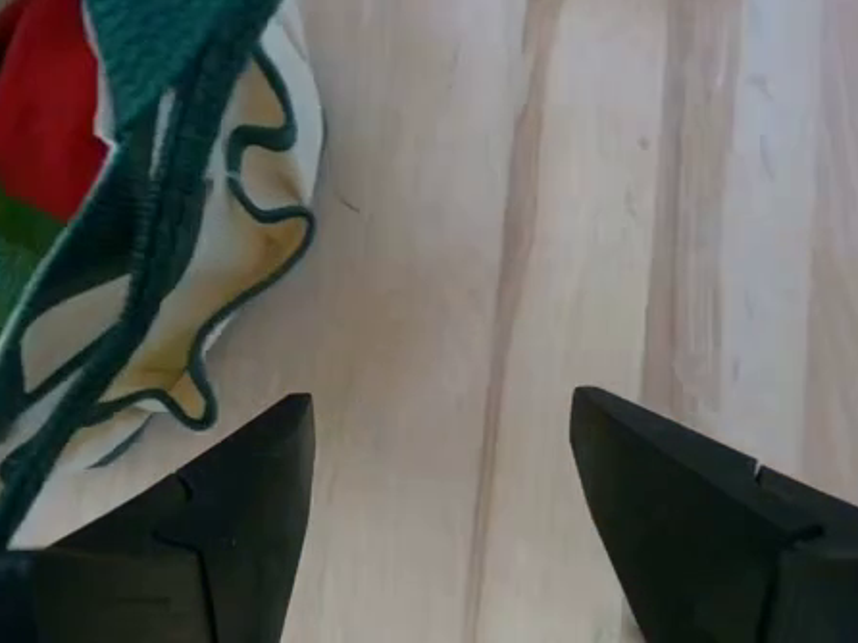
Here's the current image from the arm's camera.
**Question:** The red glove at [31, 85], left of the hand or right of it?
**Answer:** left

**Question:** In the direction the gripper is pointing, how far off is the red glove at [31, 85]?
**Answer:** 58mm

**Question:** up or down in the cam view to aim at the red glove at [31, 85]
**Answer:** up

